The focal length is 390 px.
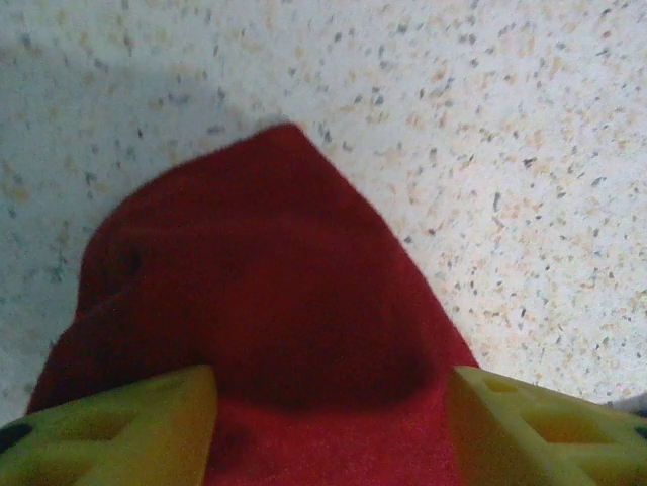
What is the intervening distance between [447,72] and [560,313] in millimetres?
94

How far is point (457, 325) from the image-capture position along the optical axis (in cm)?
13.3

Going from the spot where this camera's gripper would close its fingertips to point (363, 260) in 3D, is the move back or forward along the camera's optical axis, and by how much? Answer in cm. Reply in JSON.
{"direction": "forward", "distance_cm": 2.2}

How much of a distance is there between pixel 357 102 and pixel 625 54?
10.4 centimetres

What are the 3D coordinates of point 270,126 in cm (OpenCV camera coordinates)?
(-1.6, -3.5, 11.8)

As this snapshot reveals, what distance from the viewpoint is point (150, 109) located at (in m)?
0.111

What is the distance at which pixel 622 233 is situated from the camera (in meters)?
0.146

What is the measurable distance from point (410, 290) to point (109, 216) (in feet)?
0.297

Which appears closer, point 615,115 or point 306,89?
point 306,89

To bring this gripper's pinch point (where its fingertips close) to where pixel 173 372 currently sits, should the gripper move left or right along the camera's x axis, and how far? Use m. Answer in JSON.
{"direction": "left", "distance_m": 0.034}

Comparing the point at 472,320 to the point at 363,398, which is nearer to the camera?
the point at 363,398

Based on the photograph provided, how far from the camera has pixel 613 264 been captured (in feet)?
0.477

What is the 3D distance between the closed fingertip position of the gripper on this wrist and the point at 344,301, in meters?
0.025

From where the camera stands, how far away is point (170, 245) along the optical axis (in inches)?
3.91

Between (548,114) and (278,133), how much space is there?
0.095m

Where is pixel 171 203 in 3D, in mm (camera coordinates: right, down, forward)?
(-41, -11, 107)

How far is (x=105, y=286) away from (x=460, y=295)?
10.8cm

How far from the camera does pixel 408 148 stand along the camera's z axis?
127 millimetres

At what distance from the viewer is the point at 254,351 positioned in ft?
0.325

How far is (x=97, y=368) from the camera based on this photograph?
0.088 m

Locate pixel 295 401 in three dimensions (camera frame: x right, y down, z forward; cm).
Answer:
(-0.7, 4.2, 10.3)

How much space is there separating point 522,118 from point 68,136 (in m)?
0.143

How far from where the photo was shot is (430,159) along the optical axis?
0.423 ft

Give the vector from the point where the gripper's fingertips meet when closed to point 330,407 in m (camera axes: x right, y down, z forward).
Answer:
(0.001, 0.010, 0.013)
